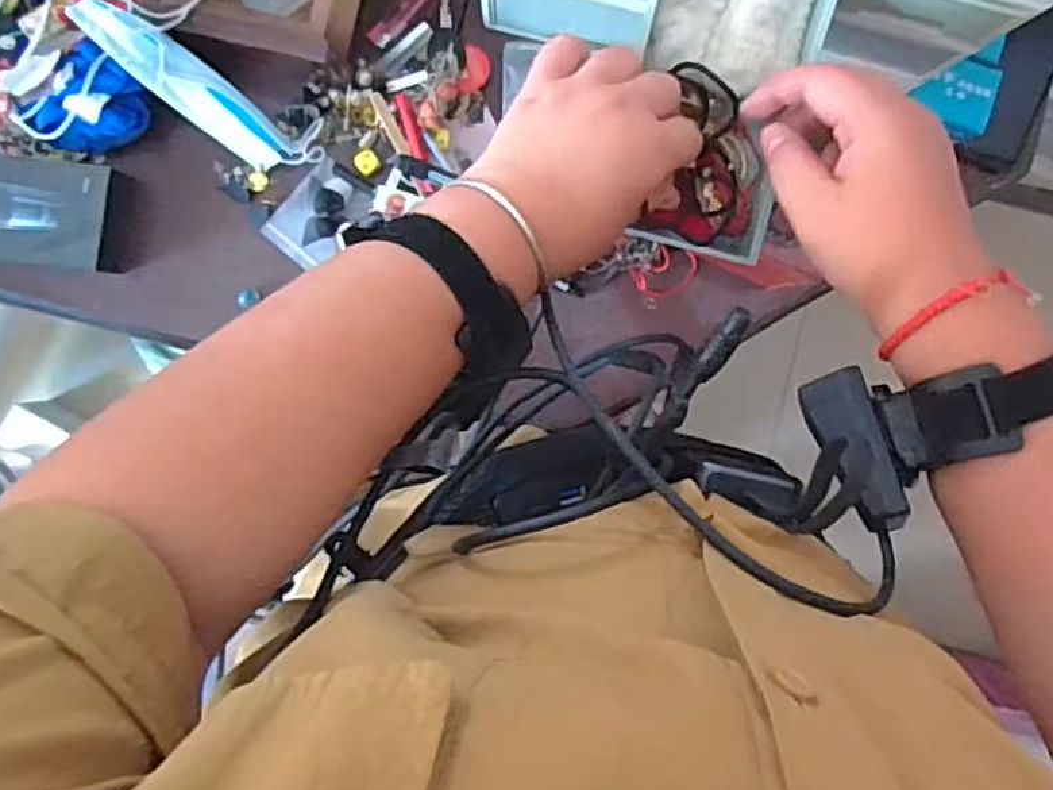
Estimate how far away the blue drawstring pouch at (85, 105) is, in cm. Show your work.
Edge pixels: (59, 61), (145, 136)
Actual span: about 8.6 cm
Span in pixels = sqrt((145 - 59)^2 + (136 - 61)^2) = 114 px
Focal length: about 840 px
Depth = focal length * actual span / span in pixels = 840 * 8.6 / 114 = 63.4 cm
